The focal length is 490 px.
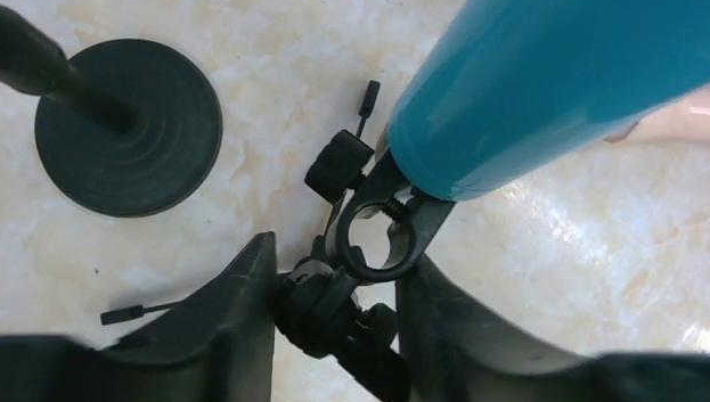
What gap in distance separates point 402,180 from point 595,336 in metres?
0.254

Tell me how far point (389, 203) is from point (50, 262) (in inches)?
10.03

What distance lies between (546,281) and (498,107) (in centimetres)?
25.8

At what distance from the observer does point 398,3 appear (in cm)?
32.3

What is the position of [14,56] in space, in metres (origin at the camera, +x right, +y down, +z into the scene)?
(-0.118, -0.050, 0.163)

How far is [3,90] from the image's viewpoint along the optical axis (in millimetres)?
295

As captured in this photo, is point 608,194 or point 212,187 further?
point 608,194

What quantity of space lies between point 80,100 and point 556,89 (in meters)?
0.218

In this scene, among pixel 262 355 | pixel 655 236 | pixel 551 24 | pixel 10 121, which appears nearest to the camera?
pixel 551 24

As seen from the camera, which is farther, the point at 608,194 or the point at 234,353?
the point at 608,194

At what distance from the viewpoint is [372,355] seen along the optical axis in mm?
116

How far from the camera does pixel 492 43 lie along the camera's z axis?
0.078m

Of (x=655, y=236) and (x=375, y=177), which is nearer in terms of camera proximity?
(x=375, y=177)

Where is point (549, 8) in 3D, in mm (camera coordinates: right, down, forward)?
(26, -26, 66)

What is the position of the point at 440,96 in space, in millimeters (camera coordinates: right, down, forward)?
(16, -20, 95)

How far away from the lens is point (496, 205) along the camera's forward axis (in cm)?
31.7

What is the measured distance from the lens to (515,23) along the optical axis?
72 mm

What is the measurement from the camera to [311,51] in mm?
315

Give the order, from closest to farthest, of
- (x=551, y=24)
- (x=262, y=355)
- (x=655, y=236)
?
(x=551, y=24) → (x=262, y=355) → (x=655, y=236)

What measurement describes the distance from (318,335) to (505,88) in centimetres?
7.0

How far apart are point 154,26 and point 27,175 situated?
0.121 m

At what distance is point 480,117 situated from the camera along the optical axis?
3.55 inches

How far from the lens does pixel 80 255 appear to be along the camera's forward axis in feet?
0.953
